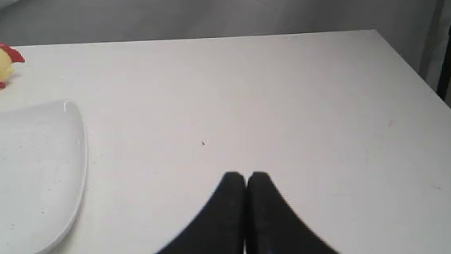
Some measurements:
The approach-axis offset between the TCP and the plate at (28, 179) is 23.8 cm.
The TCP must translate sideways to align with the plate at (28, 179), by 20.2 cm to the left.
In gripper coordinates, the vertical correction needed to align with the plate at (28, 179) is 12.2 cm down.
